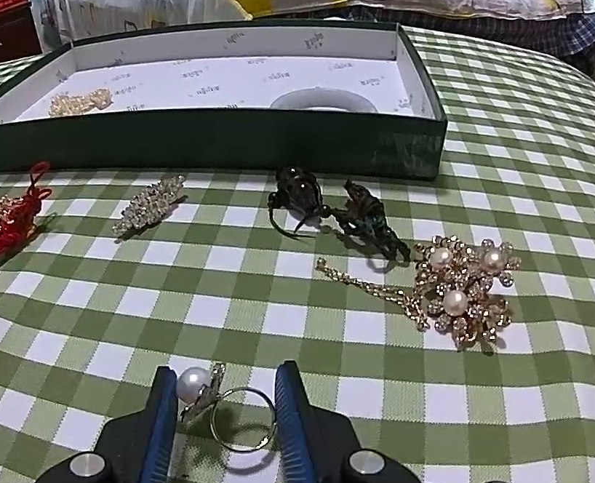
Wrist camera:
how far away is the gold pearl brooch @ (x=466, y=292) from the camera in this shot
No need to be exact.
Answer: Around 16 cm
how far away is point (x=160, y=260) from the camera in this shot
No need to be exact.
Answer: Around 18 cm
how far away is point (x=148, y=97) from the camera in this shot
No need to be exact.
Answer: Around 33 cm
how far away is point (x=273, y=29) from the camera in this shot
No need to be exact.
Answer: Around 38 cm
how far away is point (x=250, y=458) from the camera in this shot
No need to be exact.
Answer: Around 12 cm
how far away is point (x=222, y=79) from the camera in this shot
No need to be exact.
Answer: Around 34 cm
